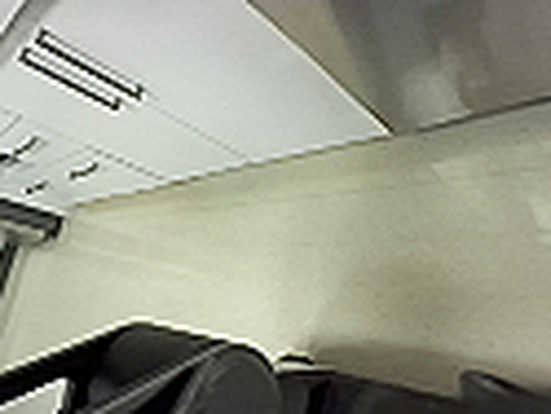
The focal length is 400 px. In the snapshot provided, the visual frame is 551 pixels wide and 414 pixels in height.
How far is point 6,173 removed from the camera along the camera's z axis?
78.35 inches

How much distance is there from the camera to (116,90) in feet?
3.012

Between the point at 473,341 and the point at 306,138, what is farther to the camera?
the point at 306,138

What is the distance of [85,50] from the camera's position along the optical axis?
0.838 metres

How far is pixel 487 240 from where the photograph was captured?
0.843 meters

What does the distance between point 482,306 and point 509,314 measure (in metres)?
0.049

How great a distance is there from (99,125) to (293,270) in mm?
719

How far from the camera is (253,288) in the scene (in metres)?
1.239

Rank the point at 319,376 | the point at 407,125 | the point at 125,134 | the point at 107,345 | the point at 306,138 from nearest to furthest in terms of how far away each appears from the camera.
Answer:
the point at 107,345, the point at 319,376, the point at 407,125, the point at 306,138, the point at 125,134

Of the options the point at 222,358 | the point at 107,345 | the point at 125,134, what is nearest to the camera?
the point at 222,358

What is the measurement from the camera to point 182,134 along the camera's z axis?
115.0cm

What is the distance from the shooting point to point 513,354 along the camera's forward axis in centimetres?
75.6

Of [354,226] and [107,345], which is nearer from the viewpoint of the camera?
[107,345]

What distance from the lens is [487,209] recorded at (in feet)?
2.820

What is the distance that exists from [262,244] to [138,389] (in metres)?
1.016

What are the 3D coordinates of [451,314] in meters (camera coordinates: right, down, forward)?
(0.372, 0.229, 0.843)

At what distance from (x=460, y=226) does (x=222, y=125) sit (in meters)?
0.632

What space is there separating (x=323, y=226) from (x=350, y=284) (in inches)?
7.48

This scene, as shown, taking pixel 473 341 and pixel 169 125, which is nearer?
pixel 473 341

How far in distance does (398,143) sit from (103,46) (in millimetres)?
739

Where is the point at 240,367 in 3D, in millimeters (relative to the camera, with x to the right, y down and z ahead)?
(-28, 127, 314)

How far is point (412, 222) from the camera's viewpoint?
0.960m

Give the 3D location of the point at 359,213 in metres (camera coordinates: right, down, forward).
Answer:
(0.224, 0.018, 1.068)
